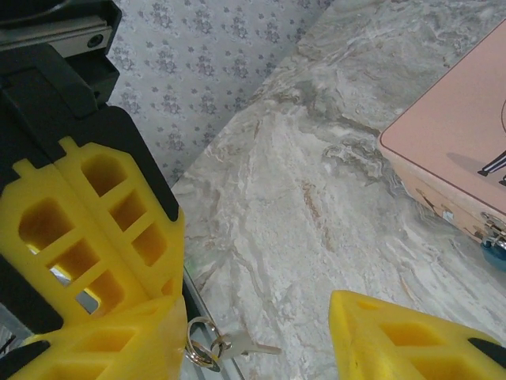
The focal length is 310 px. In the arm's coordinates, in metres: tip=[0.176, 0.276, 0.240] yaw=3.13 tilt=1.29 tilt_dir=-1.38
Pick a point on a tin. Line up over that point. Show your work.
Tin: pixel (451, 142)
Spot straight below the gripper: below the picture
Gap right in the picture ≈ 0.092 m
Gap up in the picture ≈ 0.152 m
Picture right, in the arm's axes = (cos(yaw), sin(yaw)) = (cos(3.13), sin(3.13)) = (-1.000, 0.012)
Picture up, in the arm's axes = (-sin(yaw), cos(yaw)) = (-0.012, -1.000)
Move = gap right × picture right + gap up × picture up = 0.092 × (-1.000, 0.012) + 0.152 × (-0.012, -1.000) = (-0.094, -0.151) m
Goal = tip + move = (0.176, 0.276) + (-0.094, -0.151) = (0.082, 0.125) m
Length of the move = √((-0.094)² + (-0.151)²) = 0.178 m
Lined up to begin with (within 0.02 m)? 0.178 ≥ 0.02, so no
